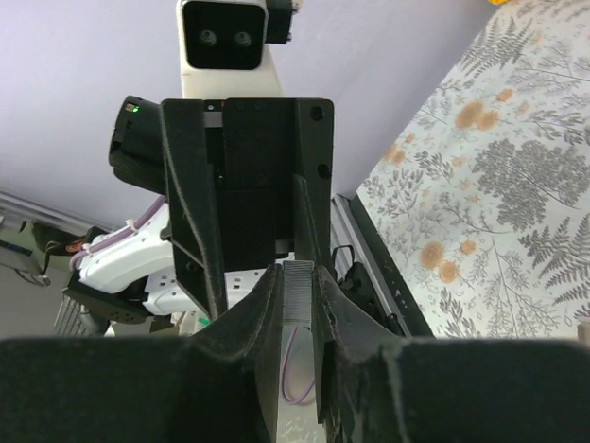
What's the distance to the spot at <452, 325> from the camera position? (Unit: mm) The camera is 434 millimetres from the spot at <452, 325>.
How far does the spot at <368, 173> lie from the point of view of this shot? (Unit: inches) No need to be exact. Estimated at 31 inches.
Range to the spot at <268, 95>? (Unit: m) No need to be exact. It's 0.21 metres away.
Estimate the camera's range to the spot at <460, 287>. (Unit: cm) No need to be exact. The camera is 44 centimetres from the spot at <460, 287>.
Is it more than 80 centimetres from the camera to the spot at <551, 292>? No
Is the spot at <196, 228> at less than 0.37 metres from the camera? Yes
